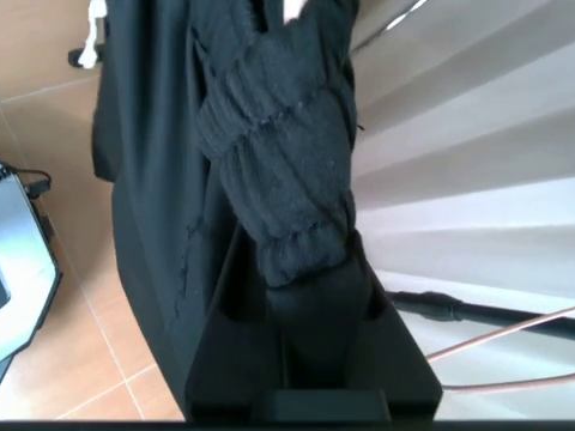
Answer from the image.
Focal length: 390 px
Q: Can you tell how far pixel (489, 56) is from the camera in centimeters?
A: Looks like 69.0 centimeters.
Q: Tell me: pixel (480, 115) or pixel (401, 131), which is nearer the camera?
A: It looks like pixel (480, 115) is nearer.
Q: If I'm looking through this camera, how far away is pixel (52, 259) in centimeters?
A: I'd say 75.0 centimeters.
